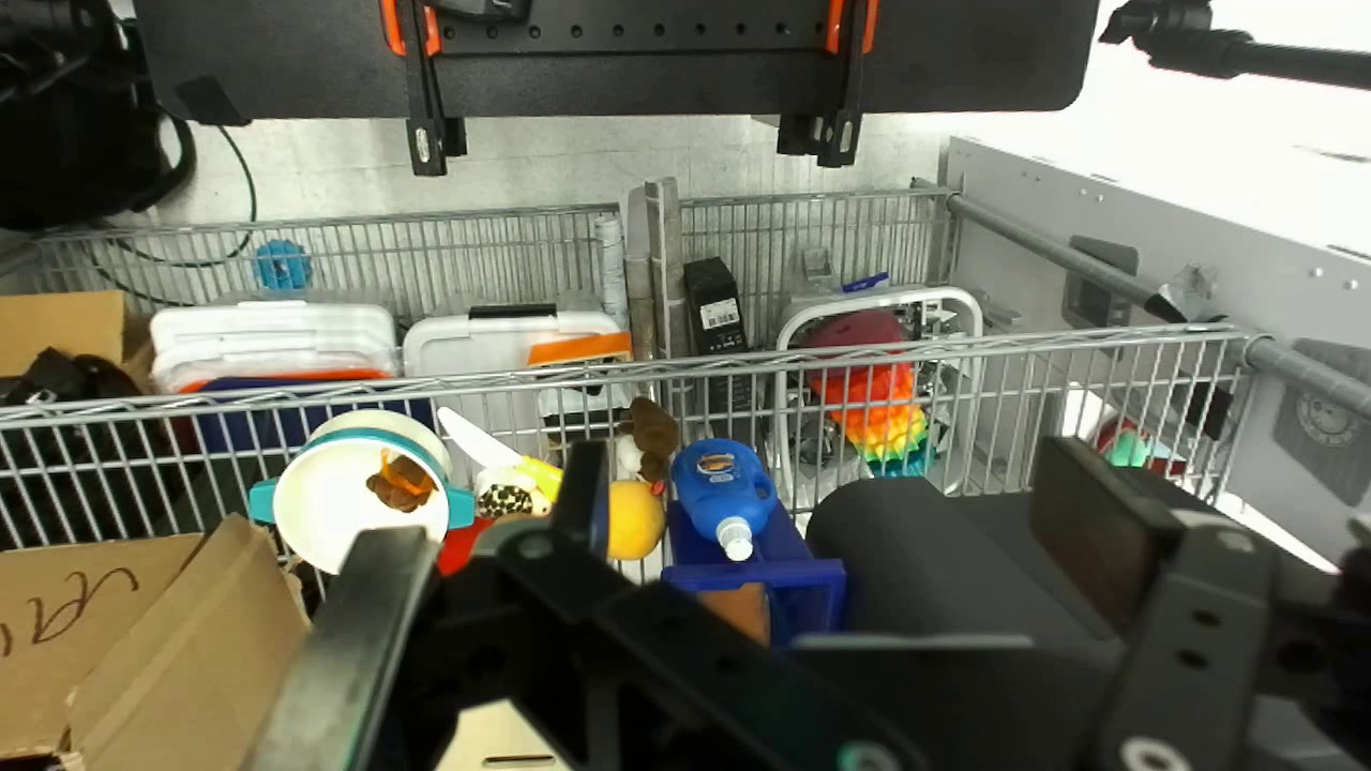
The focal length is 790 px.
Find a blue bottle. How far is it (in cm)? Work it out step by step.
Position in the image: (725, 490)
Edge pixels: (689, 517), (767, 476)
Apparent size = sqrt((767 - 689)**2 + (517 - 476)**2) = 88 px
Physical size ~ 6.9 cm
Distance from the camera = focal length * physical size / apparent size = 790 * 6.9 / 88 = 61.9 cm
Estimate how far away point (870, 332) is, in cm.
110.6
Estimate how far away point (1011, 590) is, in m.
0.537
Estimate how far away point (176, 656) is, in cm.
53.6
